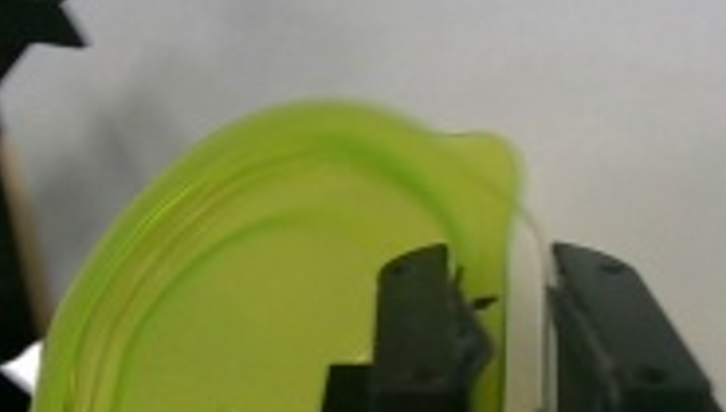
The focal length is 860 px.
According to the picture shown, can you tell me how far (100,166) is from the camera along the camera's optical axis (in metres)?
0.334

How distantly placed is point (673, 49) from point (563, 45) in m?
0.029

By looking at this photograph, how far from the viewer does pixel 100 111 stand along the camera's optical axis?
0.354m

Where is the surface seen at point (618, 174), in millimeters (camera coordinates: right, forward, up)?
(53, 174, 6)

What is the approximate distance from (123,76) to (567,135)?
0.718 ft

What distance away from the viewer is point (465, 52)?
22.2cm

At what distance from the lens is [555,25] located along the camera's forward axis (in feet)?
0.669

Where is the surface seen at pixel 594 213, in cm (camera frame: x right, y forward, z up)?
(4.8, 17.4, -0.2)

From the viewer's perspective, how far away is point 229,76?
297 millimetres

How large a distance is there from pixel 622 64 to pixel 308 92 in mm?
106

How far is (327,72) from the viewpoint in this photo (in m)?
0.259

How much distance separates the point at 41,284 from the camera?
333 millimetres

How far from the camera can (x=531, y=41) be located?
0.207 metres

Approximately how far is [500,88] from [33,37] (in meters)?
0.141

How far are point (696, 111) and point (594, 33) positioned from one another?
0.120 ft

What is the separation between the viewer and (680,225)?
15.9cm

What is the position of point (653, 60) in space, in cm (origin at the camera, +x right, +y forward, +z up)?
(6.2, 18.0, 3.1)
